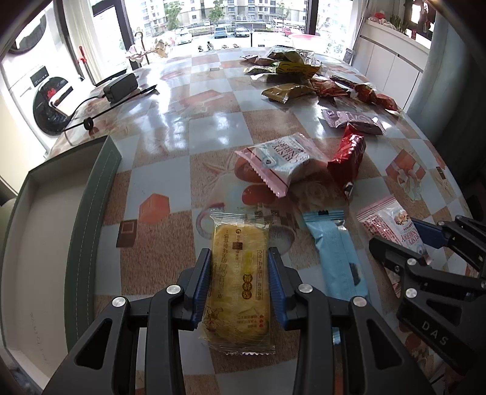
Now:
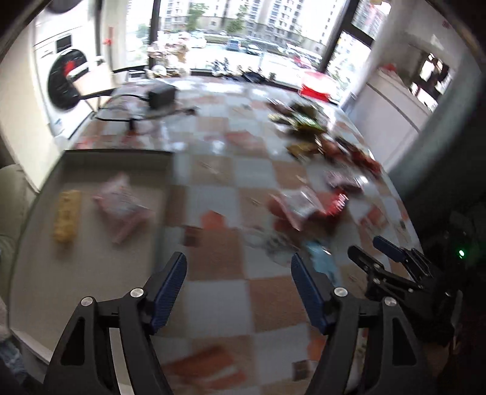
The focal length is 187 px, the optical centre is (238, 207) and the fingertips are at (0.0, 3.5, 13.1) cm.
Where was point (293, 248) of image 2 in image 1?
[280, 231]
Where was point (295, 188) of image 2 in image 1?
[277, 138]
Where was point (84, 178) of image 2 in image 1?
[45, 193]
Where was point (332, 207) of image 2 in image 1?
[341, 154]
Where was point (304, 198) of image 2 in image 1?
[291, 146]
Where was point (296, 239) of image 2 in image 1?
[285, 214]
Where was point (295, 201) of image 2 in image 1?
[275, 152]
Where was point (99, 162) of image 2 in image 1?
[53, 173]
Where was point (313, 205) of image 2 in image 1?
[306, 154]
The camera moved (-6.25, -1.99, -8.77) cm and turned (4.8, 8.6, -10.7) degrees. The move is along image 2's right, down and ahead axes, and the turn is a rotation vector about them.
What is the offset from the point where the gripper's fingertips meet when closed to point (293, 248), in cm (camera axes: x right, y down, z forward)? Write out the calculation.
In image 1: (280, 231)
Lens distortion: small
Corrected for the turn = (280, 231) rotated by (-4.8, -8.6, 10.7) degrees = (245, 251)
Disparity in x = 245 − 293 = -48 px
Pixels from centre = 245 − 238 = 7 px
Depth = (focal length × move right − pixels from centre × move ahead) ÷ disparity = (187 × (-6.25) − 7 × (-8.77)) ÷ (-48) = (-1168.75 − (-61.39)) ÷ (-48) = -1107.36 ÷ (-48) = 23.1 cm
Right of the camera ≈ 7.1 cm
Down from the camera ≈ 5.4 cm
Offset = (right, down, depth) − fingertips = (7.1, 5.4, 23.1) − (0.0, 3.5, 13.1) = (7.1, 1.9, 10.0) cm
If I closed now, would that point be between the fingertips? no
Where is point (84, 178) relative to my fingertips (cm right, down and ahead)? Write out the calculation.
In image 1: (45, 193)
Lens distortion: too large to triangulate
Depth ≈ 20.9 cm
Right of the camera ≈ -23.3 cm
Down from the camera ≈ -4.3 cm
Offset = (right, down, depth) − fingertips = (-23.3, -4.3, 20.9) − (0.0, 3.5, 13.1) = (-23.3, -7.8, 7.8) cm
If I closed now, would that point be between the fingertips? no
